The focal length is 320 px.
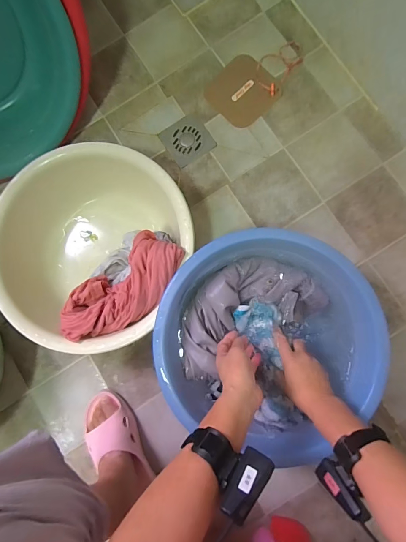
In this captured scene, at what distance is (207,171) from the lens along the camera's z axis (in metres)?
0.726

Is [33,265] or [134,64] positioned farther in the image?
[134,64]

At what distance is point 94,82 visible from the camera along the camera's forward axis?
2.519 ft

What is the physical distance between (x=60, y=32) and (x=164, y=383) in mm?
662

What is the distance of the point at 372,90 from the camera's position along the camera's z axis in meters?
0.681

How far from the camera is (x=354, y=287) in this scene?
1.714 feet

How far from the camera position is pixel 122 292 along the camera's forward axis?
1.878 ft

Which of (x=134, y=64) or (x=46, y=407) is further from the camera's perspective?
(x=134, y=64)

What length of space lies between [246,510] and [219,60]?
0.838 meters

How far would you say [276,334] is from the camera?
0.569m

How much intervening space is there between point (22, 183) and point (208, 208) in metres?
0.373

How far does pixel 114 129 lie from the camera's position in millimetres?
747

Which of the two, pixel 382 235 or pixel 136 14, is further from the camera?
pixel 136 14

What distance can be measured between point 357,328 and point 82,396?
1.830 ft

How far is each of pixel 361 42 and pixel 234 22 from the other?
29.0cm

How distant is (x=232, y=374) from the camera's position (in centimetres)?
45.3

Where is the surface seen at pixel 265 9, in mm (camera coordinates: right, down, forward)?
(145, -608, 738)

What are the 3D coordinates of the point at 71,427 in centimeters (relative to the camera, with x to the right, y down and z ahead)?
(-27.4, 32.6, 68.3)

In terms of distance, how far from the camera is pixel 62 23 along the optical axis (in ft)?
1.892

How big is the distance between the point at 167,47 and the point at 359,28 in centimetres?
41.6

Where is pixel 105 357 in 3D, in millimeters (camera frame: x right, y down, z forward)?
(-209, 185, 699)

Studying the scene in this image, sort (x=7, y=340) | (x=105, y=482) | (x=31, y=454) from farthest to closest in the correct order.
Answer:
(x=7, y=340) → (x=105, y=482) → (x=31, y=454)

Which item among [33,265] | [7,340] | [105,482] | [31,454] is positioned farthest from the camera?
[7,340]
